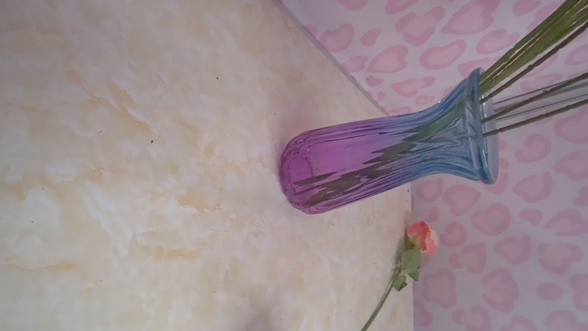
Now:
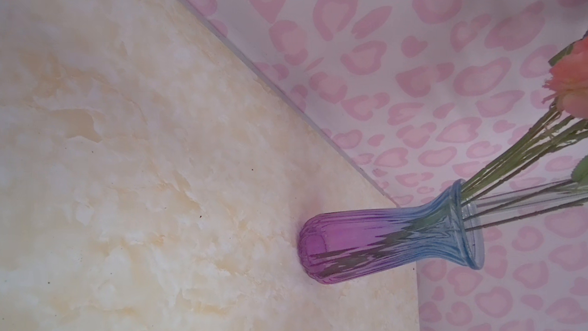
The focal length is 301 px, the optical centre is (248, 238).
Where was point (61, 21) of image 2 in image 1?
out of view
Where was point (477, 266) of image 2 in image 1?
[491, 178]
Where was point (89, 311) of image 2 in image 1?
[7, 272]
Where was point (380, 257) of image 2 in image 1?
[376, 178]
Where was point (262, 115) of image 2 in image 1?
[226, 4]
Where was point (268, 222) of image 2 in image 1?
[241, 146]
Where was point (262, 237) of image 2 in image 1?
[235, 164]
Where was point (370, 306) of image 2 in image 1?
[361, 234]
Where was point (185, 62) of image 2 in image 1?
out of view
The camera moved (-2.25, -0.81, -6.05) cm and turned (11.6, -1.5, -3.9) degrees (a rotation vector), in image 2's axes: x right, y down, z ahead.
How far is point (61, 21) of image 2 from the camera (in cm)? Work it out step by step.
In image 1: out of view, so can't triangulate
Estimated depth ≈ 28.5 cm
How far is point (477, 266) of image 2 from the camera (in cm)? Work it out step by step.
In image 1: (491, 178)
Lens distortion: small
With the camera's turn undone = (491, 178) rotated by (-11.6, 1.5, 3.9) degrees = (502, 256)
Parallax in x = 502 - 477 = 25 px
Pixels from centre = 502 - 248 = 254 px
Depth = (focal length · move right - pixels from centre · move ahead) / parallax = (301 · (-2.25) - 254 · (-6.05)) / 25 = (-677.25 - (-1536.7)) / 25 = 859.45 / 25 = 34.4 cm
